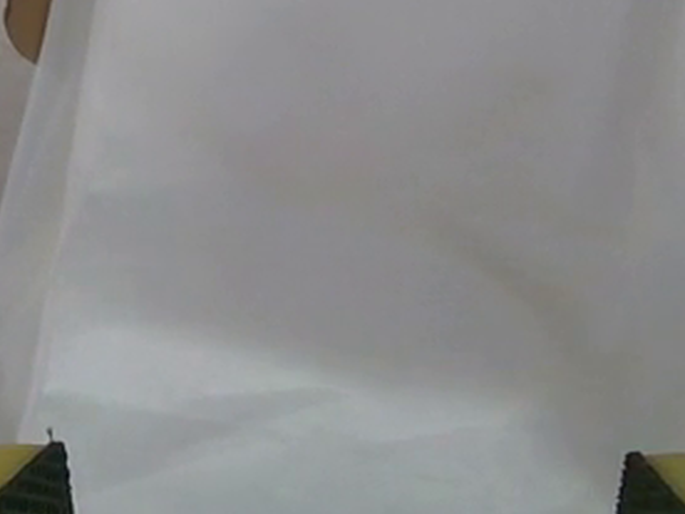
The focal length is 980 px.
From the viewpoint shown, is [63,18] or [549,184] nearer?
[549,184]

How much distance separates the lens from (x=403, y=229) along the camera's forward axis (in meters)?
0.15

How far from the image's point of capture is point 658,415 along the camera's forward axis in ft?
0.46

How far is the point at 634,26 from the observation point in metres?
0.15

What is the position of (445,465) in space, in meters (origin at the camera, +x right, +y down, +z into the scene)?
(0.015, 0.030, 0.145)

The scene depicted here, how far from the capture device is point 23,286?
6.40 inches

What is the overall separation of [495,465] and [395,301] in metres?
0.03

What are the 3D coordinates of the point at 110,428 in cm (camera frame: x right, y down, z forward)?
(-3.6, 2.6, 15.5)

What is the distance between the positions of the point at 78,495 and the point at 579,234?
0.280 ft

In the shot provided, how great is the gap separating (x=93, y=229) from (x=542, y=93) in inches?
2.99

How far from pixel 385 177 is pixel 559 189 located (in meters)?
0.03

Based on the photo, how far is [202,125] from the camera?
160 millimetres

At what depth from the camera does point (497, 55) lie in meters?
0.15

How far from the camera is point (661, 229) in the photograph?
145mm

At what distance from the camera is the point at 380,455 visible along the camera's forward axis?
147 mm

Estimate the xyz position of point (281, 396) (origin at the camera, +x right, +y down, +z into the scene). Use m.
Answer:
(-0.009, 0.021, 0.151)

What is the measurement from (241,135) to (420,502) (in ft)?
0.21

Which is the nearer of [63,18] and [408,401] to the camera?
[408,401]

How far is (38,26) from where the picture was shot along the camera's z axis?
16.7 centimetres
